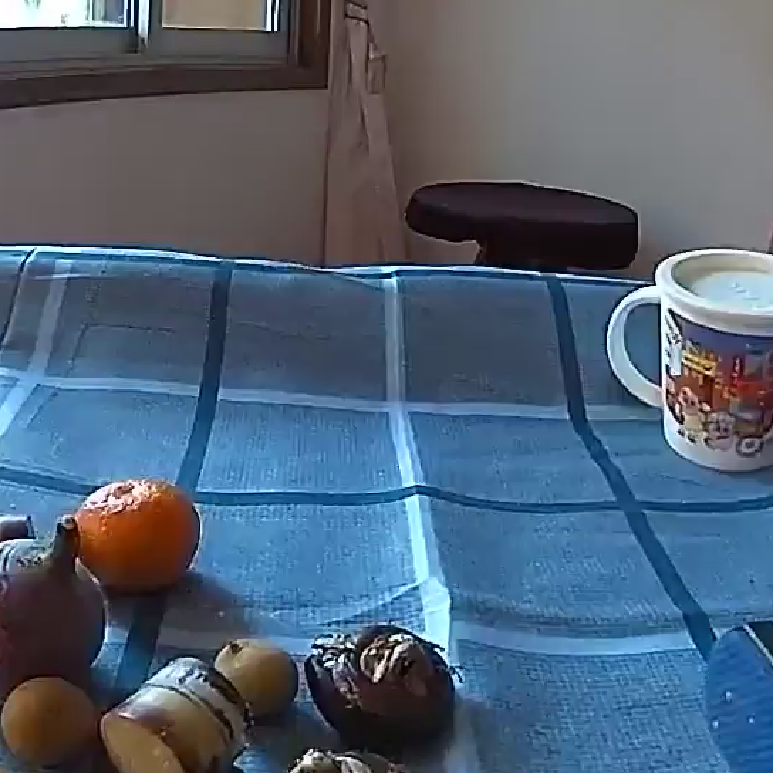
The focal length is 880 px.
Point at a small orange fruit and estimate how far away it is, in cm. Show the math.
Location: (139, 526)
Opposite edges: (131, 480), (148, 590)
Size in the image = sqrt((148 - 131)**2 + (590 - 480)**2) = 111 px
Physical size ~ 4.1 cm
Depth = focal length * physical size / size in the image = 880 * 4.1 / 111 = 32.5 cm
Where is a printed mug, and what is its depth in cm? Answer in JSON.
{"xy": [741, 321], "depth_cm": 39.3}
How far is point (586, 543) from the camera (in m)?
0.364
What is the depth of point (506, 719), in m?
0.255
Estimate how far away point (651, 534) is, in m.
0.373
